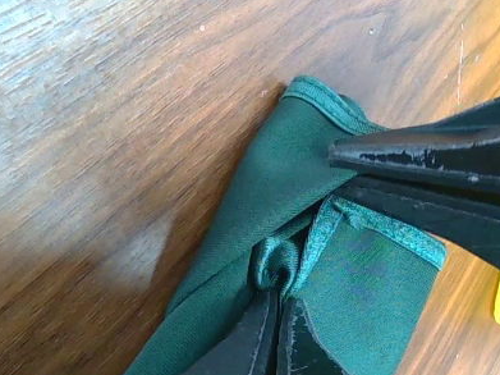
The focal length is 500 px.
What lateral offset do the fingertips have to make up to be aligned with the cloth at (363, 270) in centimeters? Leave out the unit. Count right as positive. -> 2.7
Measured only along the gripper's pointing direction, how far away from the fingertips is the cloth at (363, 270) in centimeters? Leave out the unit. -> 1.6
